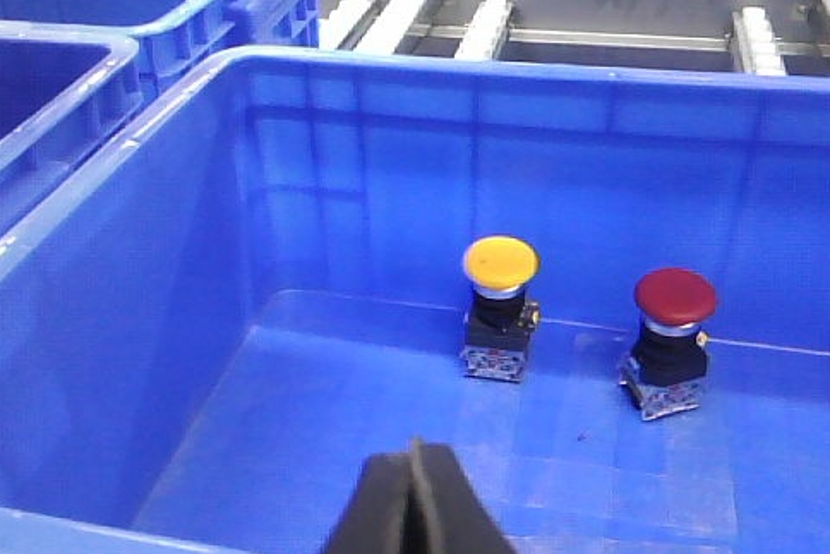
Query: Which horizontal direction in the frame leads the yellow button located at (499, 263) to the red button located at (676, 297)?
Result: right
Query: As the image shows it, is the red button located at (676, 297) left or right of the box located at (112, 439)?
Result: right
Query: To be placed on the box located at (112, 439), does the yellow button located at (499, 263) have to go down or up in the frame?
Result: down
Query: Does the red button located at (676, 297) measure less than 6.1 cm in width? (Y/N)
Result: Y
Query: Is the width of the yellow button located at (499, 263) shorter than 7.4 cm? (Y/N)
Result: Y
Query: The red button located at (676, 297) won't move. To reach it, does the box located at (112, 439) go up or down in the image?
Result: up
